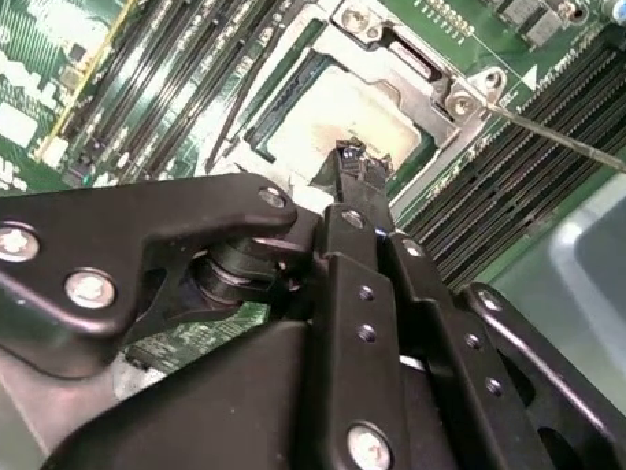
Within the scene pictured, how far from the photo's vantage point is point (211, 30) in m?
0.170

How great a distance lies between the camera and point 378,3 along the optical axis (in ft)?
0.548

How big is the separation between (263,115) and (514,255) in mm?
115

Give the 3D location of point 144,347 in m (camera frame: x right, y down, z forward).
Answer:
(-0.076, 0.050, 0.245)

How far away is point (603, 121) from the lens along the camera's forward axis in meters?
0.186

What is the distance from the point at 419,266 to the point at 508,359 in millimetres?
27

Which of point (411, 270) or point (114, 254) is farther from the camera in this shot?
point (411, 270)

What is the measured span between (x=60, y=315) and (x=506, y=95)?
0.165 m

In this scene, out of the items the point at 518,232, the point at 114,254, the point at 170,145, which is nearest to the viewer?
the point at 114,254

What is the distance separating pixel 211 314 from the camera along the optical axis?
0.109 meters

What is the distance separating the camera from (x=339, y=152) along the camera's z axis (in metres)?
0.157

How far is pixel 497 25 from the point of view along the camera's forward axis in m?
0.172

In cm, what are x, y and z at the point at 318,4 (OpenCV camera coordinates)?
(0.2, -7.2, 16.7)

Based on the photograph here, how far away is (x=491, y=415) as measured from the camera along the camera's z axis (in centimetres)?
7.9

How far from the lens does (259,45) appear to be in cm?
17.3

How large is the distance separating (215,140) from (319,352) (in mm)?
128

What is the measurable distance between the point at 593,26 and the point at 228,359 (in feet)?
0.540

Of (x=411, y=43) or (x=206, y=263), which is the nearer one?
(x=206, y=263)

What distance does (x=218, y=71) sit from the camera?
177mm

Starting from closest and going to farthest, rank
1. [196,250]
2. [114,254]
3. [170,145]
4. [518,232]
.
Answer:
[114,254], [196,250], [170,145], [518,232]

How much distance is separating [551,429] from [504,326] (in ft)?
0.069

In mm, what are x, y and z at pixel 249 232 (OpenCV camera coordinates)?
(-12, -1, 106)

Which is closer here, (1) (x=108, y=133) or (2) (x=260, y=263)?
(2) (x=260, y=263)
